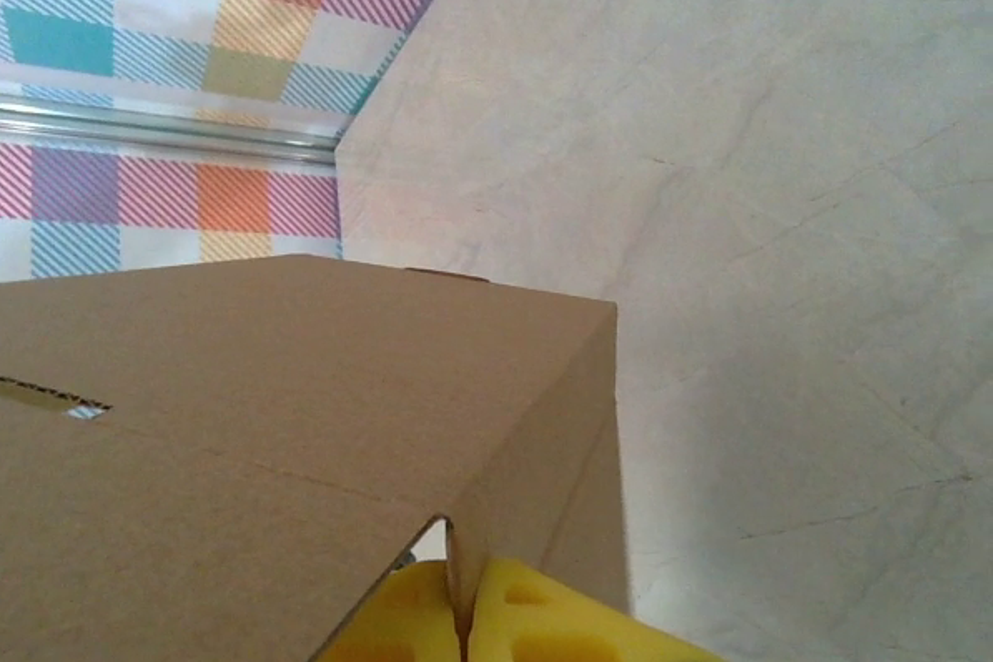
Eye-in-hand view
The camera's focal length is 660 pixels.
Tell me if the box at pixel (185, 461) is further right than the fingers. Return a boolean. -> false
